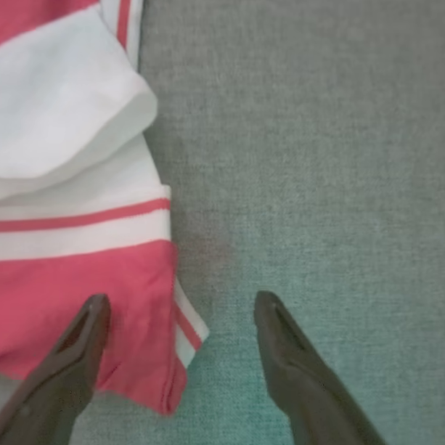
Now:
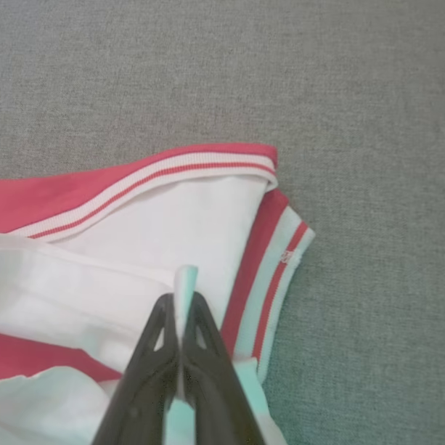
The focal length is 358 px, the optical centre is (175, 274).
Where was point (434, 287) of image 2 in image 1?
[353, 172]
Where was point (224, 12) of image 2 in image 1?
out of view
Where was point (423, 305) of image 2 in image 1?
[342, 196]
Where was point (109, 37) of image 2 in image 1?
out of view
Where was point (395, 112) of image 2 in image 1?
out of view
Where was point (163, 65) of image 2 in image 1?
out of view
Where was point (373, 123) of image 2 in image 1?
out of view
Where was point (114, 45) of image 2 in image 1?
out of view
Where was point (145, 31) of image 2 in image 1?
out of view
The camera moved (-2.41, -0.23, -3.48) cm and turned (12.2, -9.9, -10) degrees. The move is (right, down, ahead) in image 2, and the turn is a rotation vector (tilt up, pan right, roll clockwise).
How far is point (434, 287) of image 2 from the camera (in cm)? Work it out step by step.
Match in image 1: (353, 172)
Lens distortion: small
With the camera's turn undone = (353, 172) rotated by (-12.2, 9.9, 10) degrees = (441, 284)
Parallax in x = 441 − 434 = 7 px, too small to triangulate
Depth ≈ 15.3 cm
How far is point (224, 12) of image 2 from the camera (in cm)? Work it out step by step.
Match in image 1: out of view, so can't triangulate
Depth ≈ 21.4 cm
